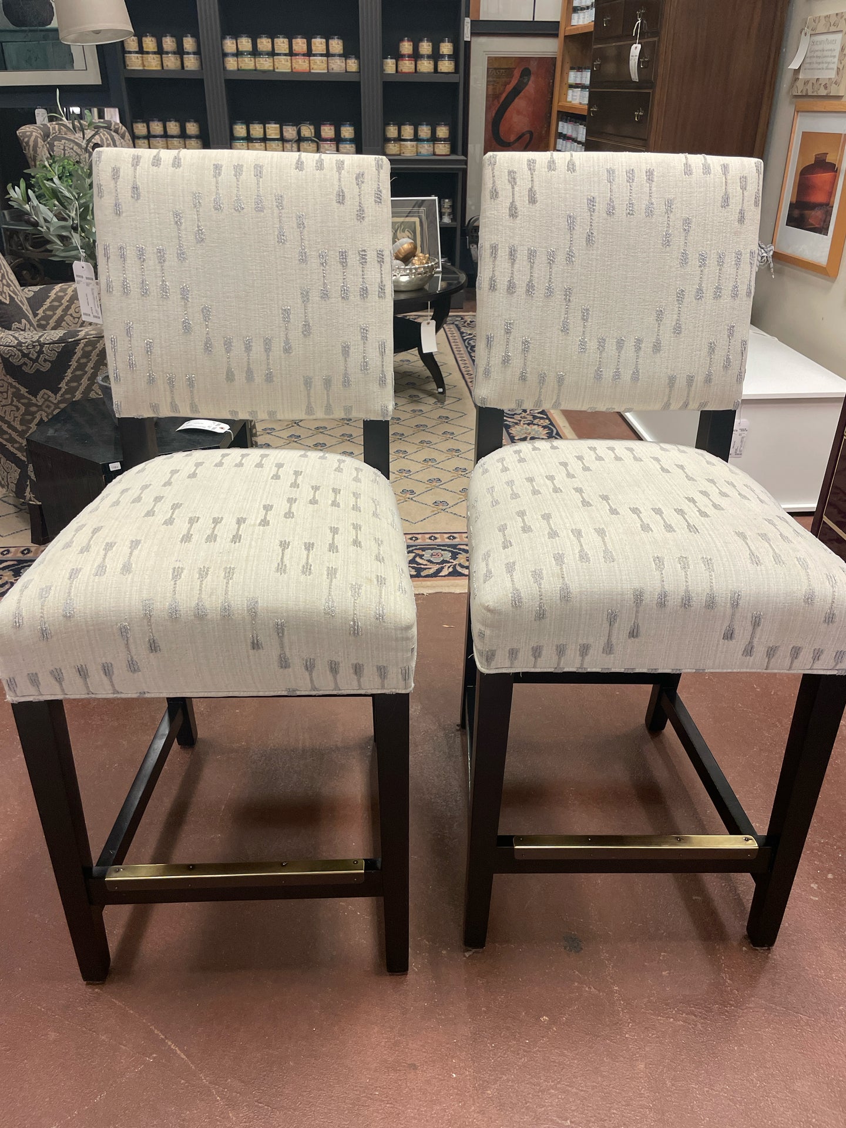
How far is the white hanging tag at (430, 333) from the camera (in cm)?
264.1
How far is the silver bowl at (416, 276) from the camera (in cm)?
279.3
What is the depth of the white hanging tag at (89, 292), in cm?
168.8
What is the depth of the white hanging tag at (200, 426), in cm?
189.8
